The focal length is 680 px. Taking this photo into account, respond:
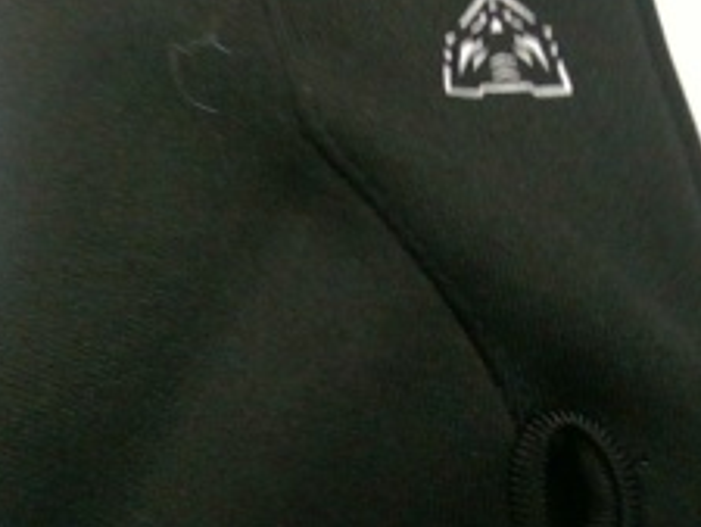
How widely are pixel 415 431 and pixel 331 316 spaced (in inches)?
0.68

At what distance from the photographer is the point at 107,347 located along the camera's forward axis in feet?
0.25

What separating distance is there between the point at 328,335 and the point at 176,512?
2.7 cm

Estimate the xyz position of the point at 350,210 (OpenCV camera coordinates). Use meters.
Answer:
(0.000, -0.007, 0.085)

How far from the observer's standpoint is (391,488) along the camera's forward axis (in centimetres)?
8.0

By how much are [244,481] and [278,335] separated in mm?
18

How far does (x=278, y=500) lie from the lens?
78 mm

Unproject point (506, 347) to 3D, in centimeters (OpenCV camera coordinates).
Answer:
(2.0, 1.1, 8.5)

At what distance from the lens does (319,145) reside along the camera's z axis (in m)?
0.08

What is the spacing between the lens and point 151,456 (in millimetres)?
78

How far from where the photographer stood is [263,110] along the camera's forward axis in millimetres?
85

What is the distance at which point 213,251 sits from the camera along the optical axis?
0.275 feet

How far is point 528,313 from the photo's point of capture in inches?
3.31

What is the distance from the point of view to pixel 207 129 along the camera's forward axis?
0.09 m

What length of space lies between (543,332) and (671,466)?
2.2 centimetres

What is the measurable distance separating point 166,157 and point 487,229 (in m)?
0.04

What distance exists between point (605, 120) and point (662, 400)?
3.8cm

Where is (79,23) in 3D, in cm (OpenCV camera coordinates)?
(-3.4, -3.0, 8.4)
